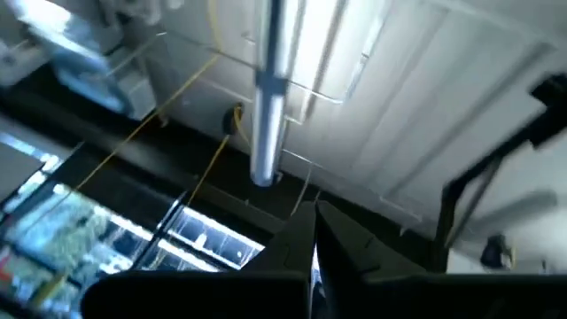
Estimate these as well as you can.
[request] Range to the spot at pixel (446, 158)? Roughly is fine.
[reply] 2.0 metres
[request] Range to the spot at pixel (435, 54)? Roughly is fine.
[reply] 1.4 metres
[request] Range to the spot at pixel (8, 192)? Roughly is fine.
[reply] 2.8 metres
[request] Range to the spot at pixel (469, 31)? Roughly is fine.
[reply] 1.3 metres
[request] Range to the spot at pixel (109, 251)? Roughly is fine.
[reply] 3.0 metres
